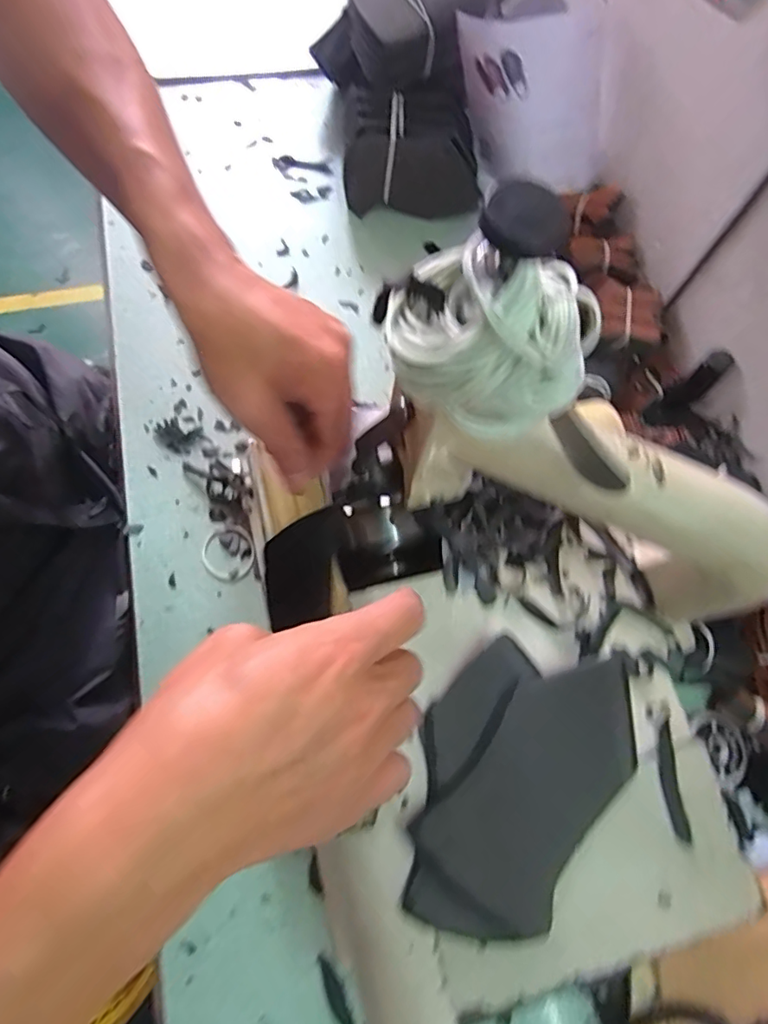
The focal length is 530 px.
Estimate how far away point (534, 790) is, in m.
0.282
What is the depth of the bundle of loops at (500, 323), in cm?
17.0
